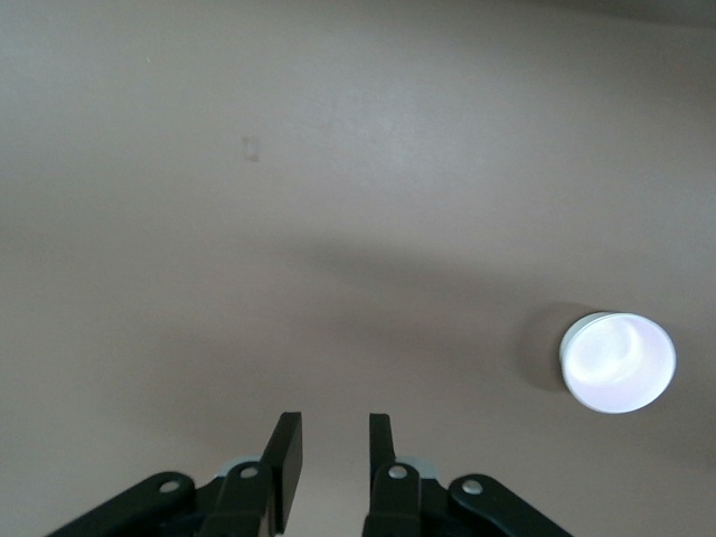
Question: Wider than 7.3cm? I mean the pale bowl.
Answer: yes

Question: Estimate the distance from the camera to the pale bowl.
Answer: 53.5cm

